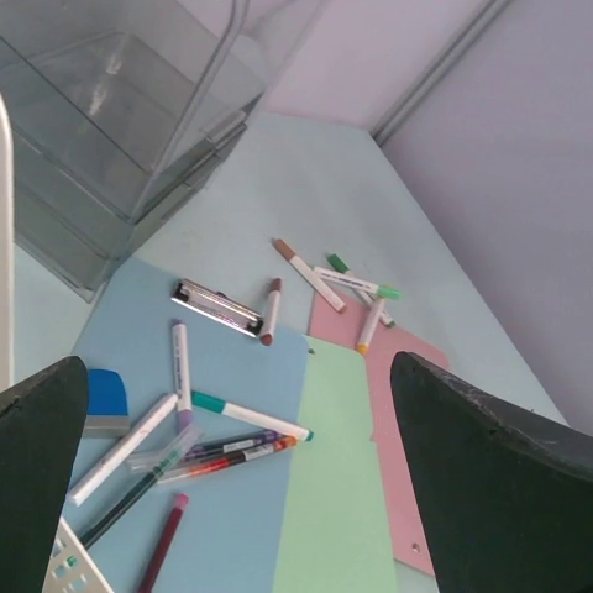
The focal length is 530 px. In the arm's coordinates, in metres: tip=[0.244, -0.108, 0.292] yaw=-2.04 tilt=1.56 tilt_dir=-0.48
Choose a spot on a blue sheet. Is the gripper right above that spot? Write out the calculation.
Blue sheet: at (221, 556)
Going straight down, the gripper lands at: (31, 566)
Offset right in the picture: about 0.139 m
Offset up in the picture: about 0.022 m
Picture right, in the arm's axes = (cos(yaw), sin(yaw)) = (cos(-2.04), sin(-2.04)) = (-0.452, -0.892)
Picture up, in the arm's axes = (-sin(yaw), cos(yaw)) = (0.892, -0.452)
Move = offset right * picture right + offset up * picture up = 0.139 * (-0.452, -0.892) + 0.022 * (0.892, -0.452) = (-0.043, -0.134) m
New position = tip + move = (0.244, -0.108) + (-0.043, -0.134) = (0.201, -0.242) m
Distance to move = sqrt((-0.043)^2 + (-0.134)^2) = 0.141 m
Lined up (within 0.02 m)? 0.141 >= 0.02, so no
